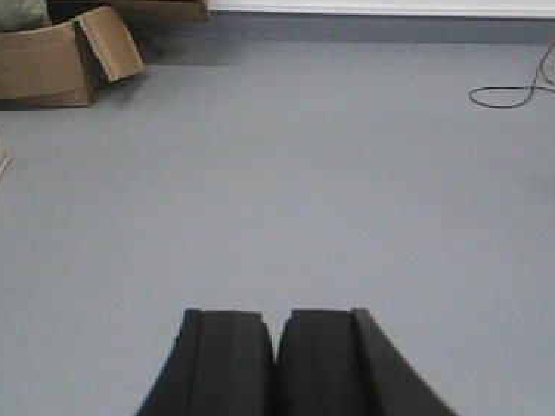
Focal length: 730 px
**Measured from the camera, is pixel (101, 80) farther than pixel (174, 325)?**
yes

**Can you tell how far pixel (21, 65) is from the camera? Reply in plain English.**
In camera coordinates, pixel (21, 65) has a depth of 2.06 m.

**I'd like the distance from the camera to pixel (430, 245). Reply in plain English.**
From where the picture was taken, pixel (430, 245) is about 1.66 m away.

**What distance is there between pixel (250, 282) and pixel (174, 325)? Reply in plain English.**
In the real scene, pixel (250, 282) and pixel (174, 325) are separated by 0.24 m, point to point.

